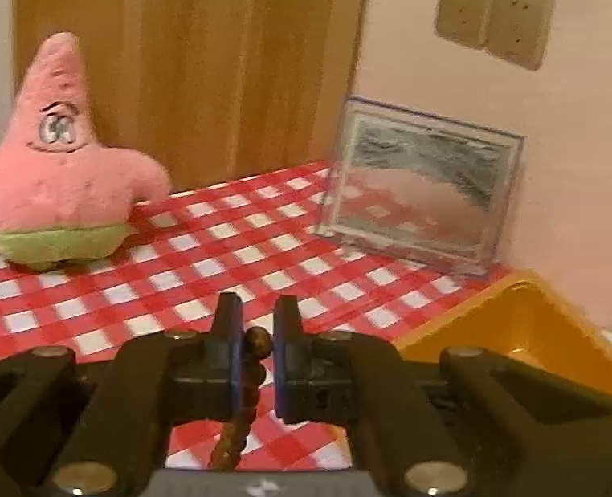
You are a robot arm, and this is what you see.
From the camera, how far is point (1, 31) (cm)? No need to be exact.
59 centimeters.

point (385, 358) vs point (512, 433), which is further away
Point (385, 358) is further away.

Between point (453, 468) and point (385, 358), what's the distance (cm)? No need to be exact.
Somewhere around 4 centimeters.

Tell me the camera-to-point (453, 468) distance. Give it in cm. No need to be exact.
I'd estimate 7 centimeters.

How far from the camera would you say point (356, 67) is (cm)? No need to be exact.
Around 88 centimeters.

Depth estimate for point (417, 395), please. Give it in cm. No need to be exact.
Somewhere near 9 centimeters.

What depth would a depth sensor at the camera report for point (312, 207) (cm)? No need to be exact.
It's about 80 centimeters away.

